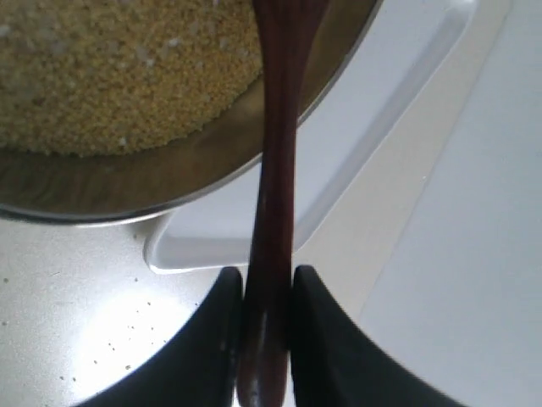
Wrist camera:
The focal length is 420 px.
[request] In three-dimensional space, how far apart are the point at column 417, row 119 and the point at column 57, row 141?
[reply] About 37.3 cm apart.
[request] If I'm looking through this camera, how far away is the point at column 417, row 119?
[reply] It's 41.8 cm away.
[request] Is the point at column 352, row 311 at a shallower depth than the point at column 57, row 141? Write 1 for yes and 0 for no.
[reply] 0
[request] Tell me: the point at column 459, row 31 or the point at column 427, row 266, which is nearer the camera?
[reply] The point at column 459, row 31 is closer.
[request] Distance of the point at column 78, row 277 from the lens?
[reply] I'd estimate 21.8 cm.
[request] Please estimate how far the point at column 352, row 311 lies from the point at column 78, row 277.
[reply] They're about 68.8 cm apart.
